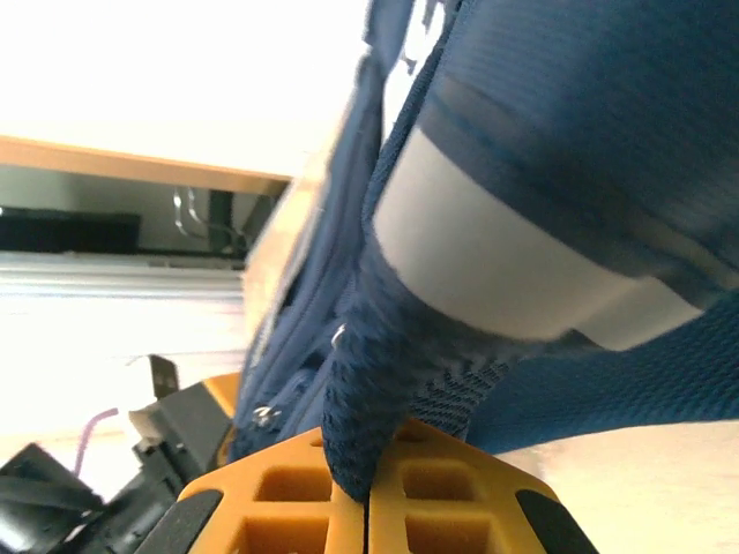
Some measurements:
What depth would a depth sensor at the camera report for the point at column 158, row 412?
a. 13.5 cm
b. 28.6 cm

b. 28.6 cm

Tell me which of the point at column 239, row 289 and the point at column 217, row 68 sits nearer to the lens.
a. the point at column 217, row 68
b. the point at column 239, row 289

a. the point at column 217, row 68

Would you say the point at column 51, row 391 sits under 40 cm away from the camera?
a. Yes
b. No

b. No

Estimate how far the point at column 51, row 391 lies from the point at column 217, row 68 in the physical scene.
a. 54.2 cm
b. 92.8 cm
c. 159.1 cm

a. 54.2 cm

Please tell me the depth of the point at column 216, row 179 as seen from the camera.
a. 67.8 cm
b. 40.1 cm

a. 67.8 cm

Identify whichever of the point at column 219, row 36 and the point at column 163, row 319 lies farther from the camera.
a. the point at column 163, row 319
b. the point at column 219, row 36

a. the point at column 163, row 319

